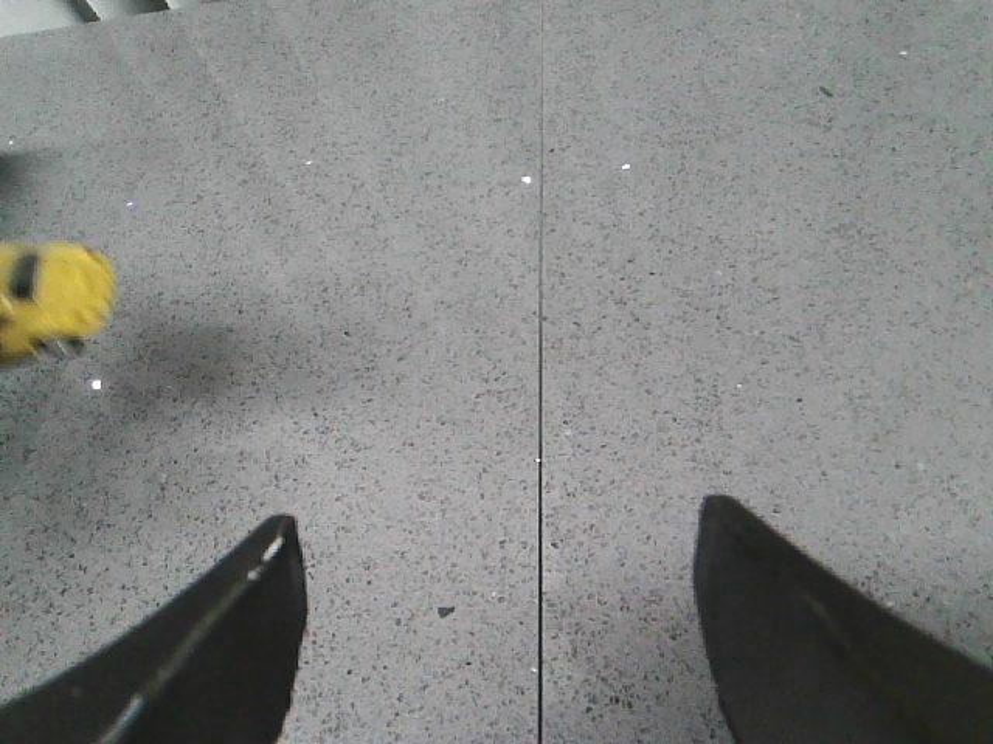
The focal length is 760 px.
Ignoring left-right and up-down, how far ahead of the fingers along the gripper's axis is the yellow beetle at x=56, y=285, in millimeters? 207mm
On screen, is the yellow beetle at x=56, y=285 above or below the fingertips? above
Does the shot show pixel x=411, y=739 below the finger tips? yes
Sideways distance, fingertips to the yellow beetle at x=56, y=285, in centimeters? left by 18.3cm
